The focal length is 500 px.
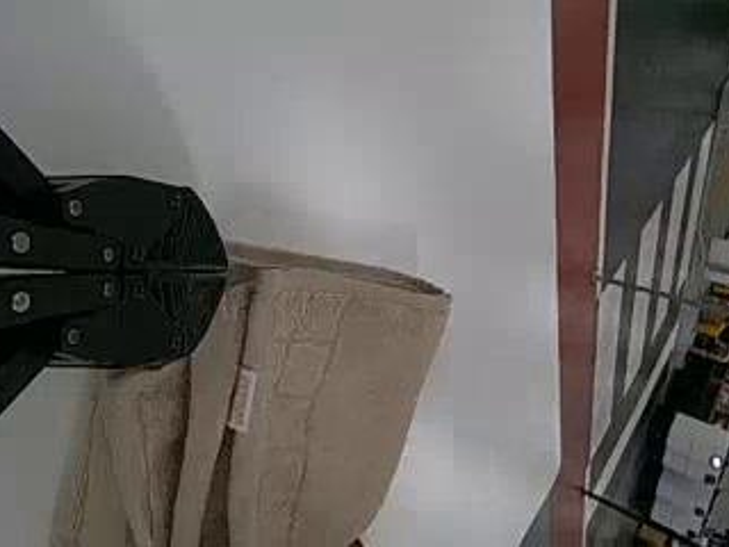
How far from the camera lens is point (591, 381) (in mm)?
3942

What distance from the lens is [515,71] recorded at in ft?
1.283

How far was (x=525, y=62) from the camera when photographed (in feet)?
1.310

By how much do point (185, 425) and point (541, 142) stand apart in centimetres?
38.8

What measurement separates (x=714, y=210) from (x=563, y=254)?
510.9cm

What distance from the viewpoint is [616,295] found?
3817mm

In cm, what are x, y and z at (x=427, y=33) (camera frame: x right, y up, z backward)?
(3.9, 15.0, -30.4)

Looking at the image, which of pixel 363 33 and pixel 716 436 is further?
pixel 716 436

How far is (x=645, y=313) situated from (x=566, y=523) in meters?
2.185

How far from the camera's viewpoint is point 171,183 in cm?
21.4

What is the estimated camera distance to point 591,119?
262.1cm

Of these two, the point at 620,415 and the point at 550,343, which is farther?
the point at 620,415

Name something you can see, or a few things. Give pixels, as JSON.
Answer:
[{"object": "towel", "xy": [351, 386]}]

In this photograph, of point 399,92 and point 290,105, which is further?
point 399,92

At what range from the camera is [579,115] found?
8.148 feet

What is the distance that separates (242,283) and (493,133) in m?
0.259

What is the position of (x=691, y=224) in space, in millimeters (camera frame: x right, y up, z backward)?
(3827, 575, -5550)

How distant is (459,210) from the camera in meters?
0.383
